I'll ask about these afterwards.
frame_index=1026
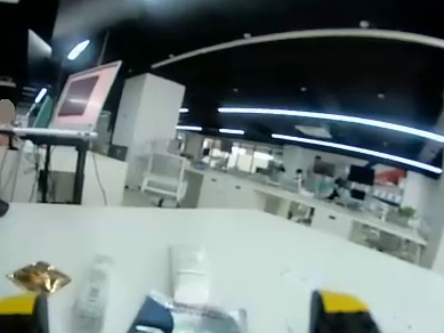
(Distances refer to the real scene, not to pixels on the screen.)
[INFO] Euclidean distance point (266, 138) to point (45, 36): 5.05 meters
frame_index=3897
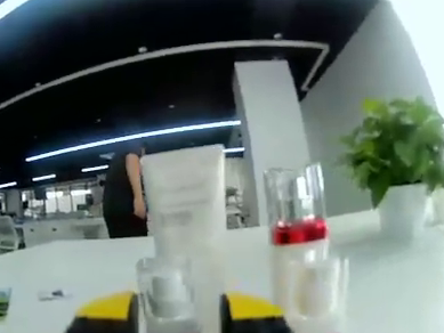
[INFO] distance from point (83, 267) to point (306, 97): 3.77 meters
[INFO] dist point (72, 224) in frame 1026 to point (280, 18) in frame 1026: 3.03 meters
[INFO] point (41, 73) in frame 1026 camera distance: 1.16 meters
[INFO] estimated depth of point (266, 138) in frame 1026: 5.63 meters
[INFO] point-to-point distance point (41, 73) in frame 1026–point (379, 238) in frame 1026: 4.36 meters
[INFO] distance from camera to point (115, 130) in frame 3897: 4.43 meters
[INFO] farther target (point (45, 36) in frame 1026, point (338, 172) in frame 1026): point (338, 172) in frame 1026
